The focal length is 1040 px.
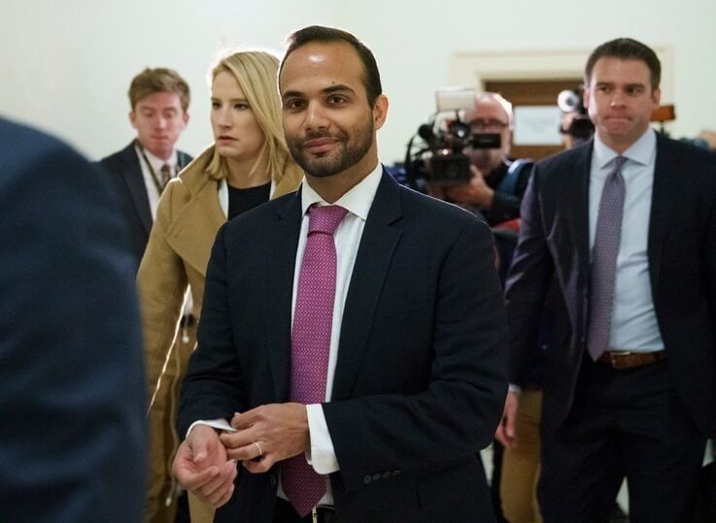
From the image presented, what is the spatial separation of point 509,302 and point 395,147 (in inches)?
166

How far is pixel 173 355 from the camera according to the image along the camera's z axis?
104 inches

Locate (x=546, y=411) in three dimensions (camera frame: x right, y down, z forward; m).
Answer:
(0.53, 0.42, 2.92)

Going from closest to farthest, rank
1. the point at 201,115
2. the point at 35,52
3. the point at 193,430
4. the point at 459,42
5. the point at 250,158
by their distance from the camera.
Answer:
the point at 193,430 → the point at 250,158 → the point at 35,52 → the point at 201,115 → the point at 459,42

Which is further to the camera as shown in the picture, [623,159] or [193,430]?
[623,159]

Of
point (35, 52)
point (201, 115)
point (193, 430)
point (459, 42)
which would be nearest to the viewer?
point (193, 430)

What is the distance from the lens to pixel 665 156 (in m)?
2.76

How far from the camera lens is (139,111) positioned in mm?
4043

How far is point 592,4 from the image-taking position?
6789 millimetres

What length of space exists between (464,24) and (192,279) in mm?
4922

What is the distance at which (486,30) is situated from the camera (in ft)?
22.6

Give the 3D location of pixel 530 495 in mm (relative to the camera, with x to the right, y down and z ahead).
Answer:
(570, 771, 3416)

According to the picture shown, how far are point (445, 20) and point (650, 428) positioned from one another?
4671 mm

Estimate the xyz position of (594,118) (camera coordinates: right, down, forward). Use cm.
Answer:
(66, -40, 289)

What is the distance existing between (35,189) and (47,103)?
3.65 m

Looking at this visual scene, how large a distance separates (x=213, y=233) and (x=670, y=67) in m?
5.10

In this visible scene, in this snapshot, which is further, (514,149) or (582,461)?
(514,149)

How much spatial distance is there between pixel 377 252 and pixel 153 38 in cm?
369

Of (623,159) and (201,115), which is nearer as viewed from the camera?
(623,159)

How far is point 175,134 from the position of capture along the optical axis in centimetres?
401

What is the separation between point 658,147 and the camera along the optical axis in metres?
2.79

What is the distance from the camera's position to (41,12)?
160 inches

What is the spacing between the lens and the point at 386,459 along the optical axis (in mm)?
1637
